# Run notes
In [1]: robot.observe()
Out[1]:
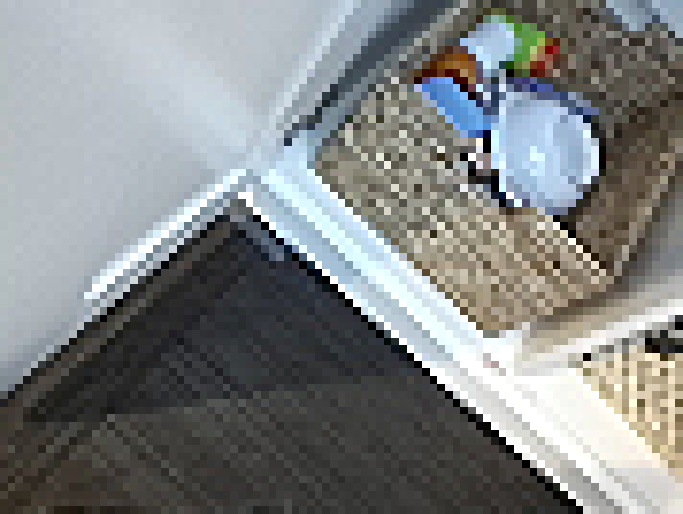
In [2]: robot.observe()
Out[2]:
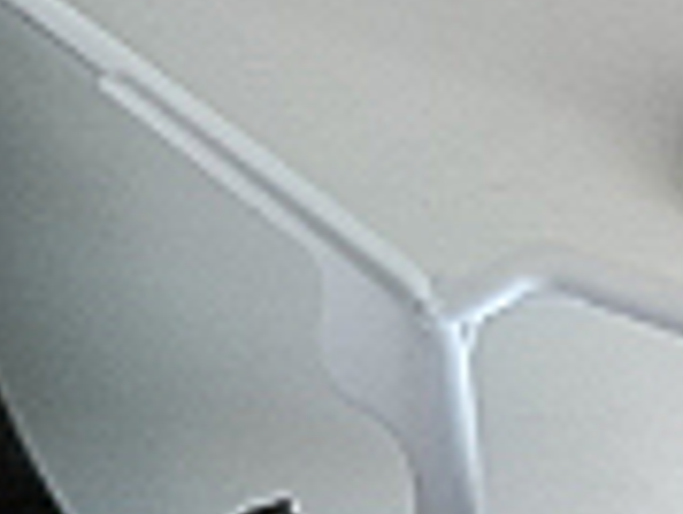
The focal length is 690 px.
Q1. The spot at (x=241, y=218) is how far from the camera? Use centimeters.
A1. 16.6

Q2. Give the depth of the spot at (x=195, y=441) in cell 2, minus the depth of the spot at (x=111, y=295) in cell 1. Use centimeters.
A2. -50.2

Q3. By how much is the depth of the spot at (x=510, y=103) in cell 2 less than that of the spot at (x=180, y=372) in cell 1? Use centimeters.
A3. 58.5

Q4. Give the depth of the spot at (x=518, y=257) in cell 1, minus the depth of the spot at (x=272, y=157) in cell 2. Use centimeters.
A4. 54.1

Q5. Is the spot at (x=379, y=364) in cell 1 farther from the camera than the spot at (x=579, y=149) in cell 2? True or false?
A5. True

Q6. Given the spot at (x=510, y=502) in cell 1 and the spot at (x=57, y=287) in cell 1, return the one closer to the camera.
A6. spot at (x=57, y=287) in cell 1

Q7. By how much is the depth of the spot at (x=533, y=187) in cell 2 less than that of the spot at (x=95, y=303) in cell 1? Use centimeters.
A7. 46.9

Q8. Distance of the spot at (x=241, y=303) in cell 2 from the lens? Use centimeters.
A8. 16.3

